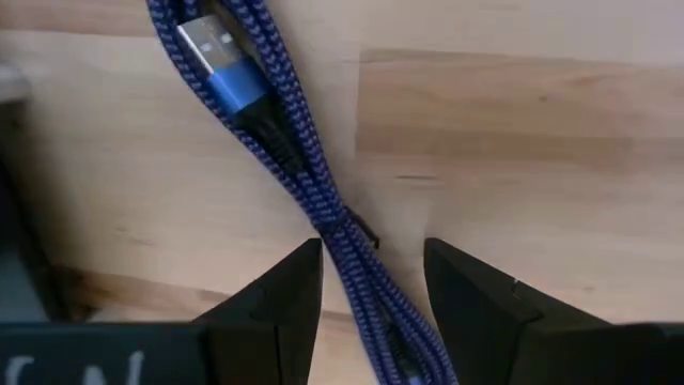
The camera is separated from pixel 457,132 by ten centimetres.
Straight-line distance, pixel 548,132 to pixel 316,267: seven centimetres.
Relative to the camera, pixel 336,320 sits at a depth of fourteen centimetres.
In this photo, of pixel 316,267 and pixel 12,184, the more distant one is pixel 12,184.
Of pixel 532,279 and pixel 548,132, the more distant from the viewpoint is pixel 532,279.
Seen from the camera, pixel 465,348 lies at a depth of eight centimetres.
